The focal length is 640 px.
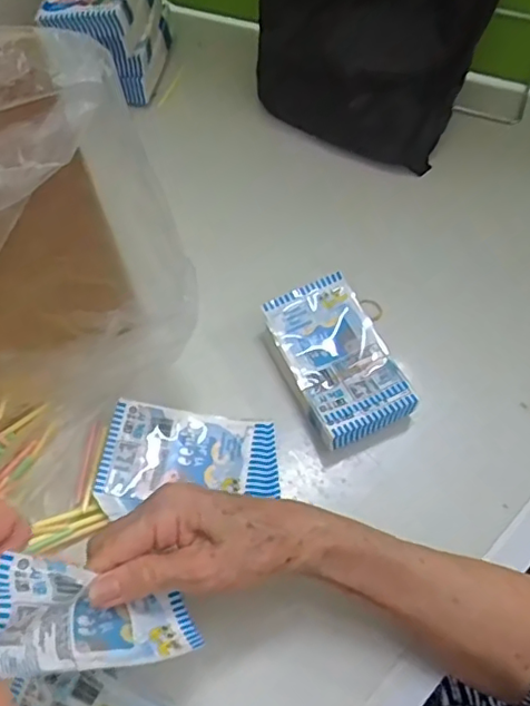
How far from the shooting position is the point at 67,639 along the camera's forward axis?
1.002ft

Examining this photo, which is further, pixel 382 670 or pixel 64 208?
pixel 382 670

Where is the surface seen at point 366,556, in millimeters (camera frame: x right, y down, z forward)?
(55, 110, 344)

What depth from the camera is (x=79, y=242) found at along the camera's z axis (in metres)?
0.332

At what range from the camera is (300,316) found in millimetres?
464

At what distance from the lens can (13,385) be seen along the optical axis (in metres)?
0.430

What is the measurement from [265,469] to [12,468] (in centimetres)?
17.0

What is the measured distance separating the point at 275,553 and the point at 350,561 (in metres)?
0.045

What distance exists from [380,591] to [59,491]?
21.9cm

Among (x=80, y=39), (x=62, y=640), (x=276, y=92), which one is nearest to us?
(x=80, y=39)

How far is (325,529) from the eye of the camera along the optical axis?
34.3 centimetres

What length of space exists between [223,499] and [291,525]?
0.038 m

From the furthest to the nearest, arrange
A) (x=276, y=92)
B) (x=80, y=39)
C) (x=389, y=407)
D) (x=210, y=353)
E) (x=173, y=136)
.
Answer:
(x=173, y=136) → (x=276, y=92) → (x=210, y=353) → (x=389, y=407) → (x=80, y=39)

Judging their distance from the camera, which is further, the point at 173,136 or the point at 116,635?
the point at 173,136

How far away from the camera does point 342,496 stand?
43.6cm

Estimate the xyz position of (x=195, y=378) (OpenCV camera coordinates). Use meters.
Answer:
(-0.052, 0.019, 0.476)

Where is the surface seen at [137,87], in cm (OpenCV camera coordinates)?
(-11.6, -24.1, 58.1)

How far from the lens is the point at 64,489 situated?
1.408ft

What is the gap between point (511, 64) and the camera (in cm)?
63.2

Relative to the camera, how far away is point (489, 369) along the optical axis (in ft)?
2.796

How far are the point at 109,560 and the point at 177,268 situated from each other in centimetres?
16.7

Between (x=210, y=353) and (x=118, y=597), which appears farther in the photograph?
(x=210, y=353)

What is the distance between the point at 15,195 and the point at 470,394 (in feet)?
2.468
